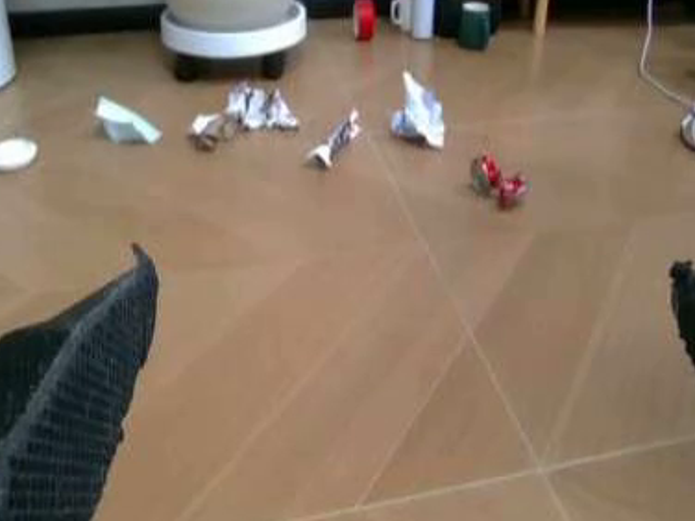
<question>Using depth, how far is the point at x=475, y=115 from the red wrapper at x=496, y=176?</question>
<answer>34.4 centimeters</answer>
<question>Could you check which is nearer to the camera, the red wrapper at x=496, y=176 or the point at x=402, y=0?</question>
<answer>The red wrapper at x=496, y=176</answer>
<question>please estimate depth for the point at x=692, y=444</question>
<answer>67.2 centimeters</answer>
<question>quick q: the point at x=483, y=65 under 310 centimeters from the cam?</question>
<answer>Yes</answer>
